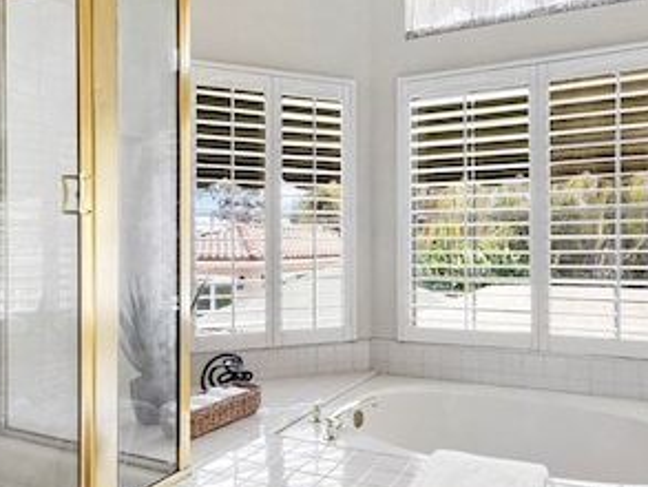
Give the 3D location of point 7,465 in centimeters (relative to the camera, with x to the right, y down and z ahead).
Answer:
(-90, 65, 183)

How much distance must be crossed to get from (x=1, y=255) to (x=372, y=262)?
5.76 feet

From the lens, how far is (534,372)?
266 centimetres

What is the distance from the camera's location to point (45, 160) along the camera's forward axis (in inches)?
69.6

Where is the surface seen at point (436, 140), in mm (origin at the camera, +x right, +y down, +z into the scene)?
(582, -515, 2927)

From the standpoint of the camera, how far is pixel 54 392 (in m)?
1.79

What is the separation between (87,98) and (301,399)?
61.3 inches

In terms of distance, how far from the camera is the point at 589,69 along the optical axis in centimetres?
252

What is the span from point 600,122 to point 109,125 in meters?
1.98

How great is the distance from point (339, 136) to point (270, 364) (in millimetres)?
1210

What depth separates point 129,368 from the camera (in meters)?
1.84

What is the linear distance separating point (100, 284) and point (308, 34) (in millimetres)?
1883

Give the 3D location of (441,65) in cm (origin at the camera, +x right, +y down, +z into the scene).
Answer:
(61, -89, 293)

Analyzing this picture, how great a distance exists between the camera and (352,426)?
2.49 meters

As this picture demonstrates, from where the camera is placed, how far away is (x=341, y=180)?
10.1 ft

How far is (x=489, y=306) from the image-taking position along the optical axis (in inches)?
109

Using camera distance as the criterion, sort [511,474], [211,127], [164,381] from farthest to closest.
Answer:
1. [211,127]
2. [164,381]
3. [511,474]

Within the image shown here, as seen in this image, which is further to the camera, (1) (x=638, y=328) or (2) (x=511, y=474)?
(1) (x=638, y=328)

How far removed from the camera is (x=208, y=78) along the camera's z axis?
114 inches

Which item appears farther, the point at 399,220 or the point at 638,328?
the point at 399,220

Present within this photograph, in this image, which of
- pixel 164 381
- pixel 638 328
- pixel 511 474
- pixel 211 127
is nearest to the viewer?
pixel 511 474

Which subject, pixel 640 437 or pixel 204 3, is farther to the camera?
pixel 204 3

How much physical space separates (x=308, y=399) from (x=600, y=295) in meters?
1.37
